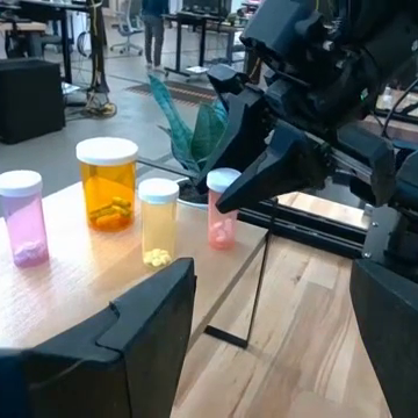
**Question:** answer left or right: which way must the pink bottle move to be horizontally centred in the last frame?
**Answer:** Right.

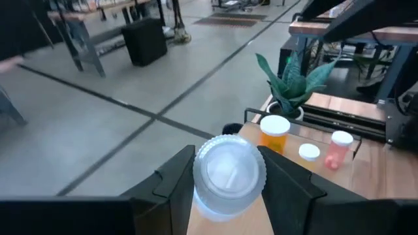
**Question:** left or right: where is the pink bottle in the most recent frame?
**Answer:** Right.

